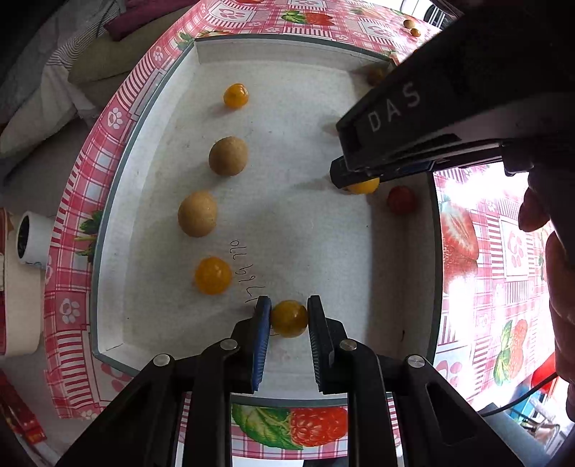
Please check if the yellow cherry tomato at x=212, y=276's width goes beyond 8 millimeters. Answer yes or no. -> yes
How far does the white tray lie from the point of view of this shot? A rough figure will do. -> 139 millimeters
